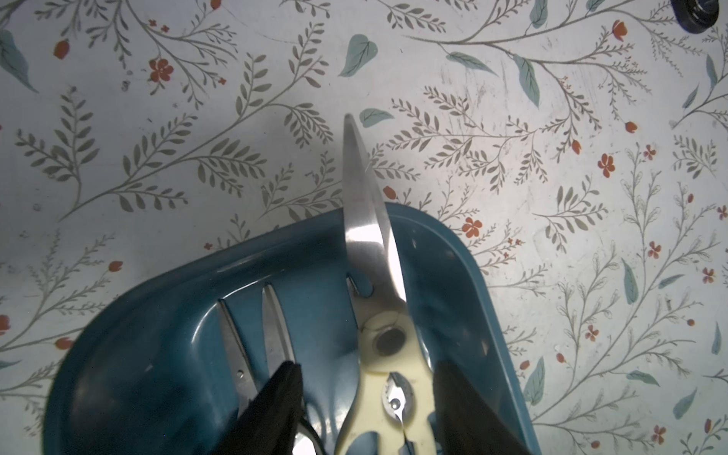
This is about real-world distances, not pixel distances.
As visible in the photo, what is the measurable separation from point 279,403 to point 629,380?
0.277 m

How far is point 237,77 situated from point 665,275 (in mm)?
352

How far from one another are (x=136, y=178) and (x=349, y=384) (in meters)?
0.168

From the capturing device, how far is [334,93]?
167 millimetres

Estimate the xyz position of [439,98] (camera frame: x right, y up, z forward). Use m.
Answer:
(0.053, 0.084, 0.180)

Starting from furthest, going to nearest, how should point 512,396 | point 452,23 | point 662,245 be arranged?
point 662,245 > point 452,23 > point 512,396

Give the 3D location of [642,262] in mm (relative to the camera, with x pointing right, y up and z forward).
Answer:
(225, -26, 207)

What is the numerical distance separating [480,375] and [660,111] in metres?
0.264

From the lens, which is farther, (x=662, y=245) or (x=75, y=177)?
(x=662, y=245)

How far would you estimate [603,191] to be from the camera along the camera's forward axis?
202 mm

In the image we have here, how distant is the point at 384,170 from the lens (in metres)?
0.173

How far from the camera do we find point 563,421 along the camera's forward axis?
0.192 m

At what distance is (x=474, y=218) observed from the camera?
183mm

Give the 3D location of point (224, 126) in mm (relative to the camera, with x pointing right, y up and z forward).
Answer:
(-84, 57, 155)

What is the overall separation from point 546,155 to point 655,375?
192mm

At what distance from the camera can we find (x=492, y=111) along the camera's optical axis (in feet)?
0.612

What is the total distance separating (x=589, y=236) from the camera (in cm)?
19.9

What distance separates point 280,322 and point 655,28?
36.4 centimetres

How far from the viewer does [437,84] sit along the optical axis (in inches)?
7.08

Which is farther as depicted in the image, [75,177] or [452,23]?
[452,23]

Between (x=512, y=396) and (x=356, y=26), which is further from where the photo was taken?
(x=356, y=26)

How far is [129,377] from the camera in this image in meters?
0.111

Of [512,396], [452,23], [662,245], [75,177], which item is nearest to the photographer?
[512,396]
